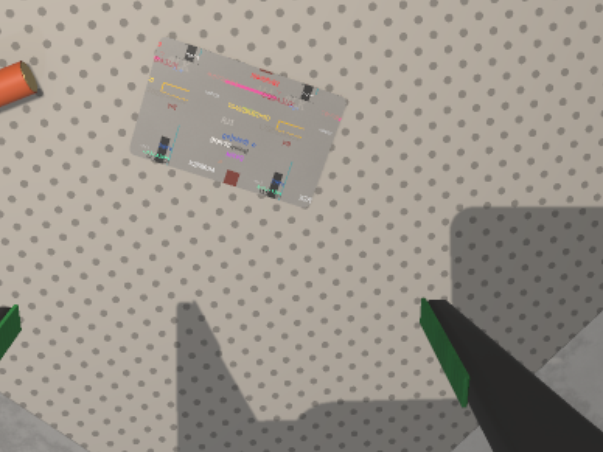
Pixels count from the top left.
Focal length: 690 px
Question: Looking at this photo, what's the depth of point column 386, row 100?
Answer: 311 mm

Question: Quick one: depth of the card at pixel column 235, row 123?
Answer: 307 mm

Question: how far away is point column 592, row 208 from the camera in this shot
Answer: 336 mm

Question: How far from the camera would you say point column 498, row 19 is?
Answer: 305 mm

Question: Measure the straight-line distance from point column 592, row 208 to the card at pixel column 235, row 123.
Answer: 176 mm

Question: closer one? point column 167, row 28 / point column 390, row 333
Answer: point column 167, row 28

